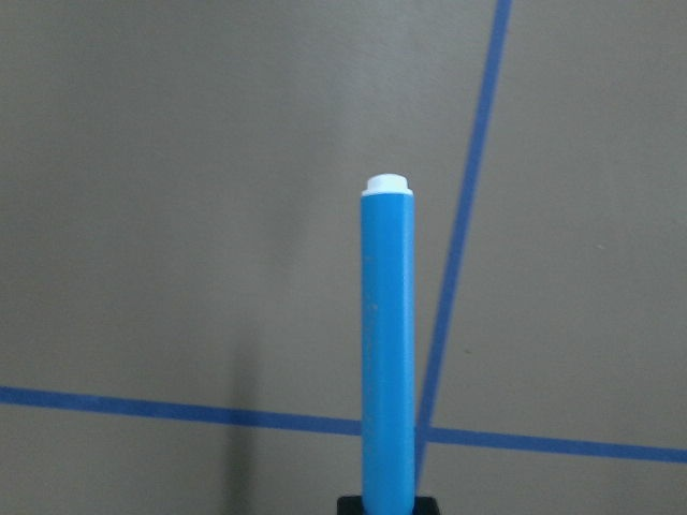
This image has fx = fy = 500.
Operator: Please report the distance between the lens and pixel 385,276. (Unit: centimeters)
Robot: About 13.8cm
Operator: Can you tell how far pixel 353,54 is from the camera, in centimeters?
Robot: About 31.8cm
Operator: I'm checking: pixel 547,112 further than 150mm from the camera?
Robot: Yes
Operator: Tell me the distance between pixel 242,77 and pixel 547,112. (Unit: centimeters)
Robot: About 20.8cm
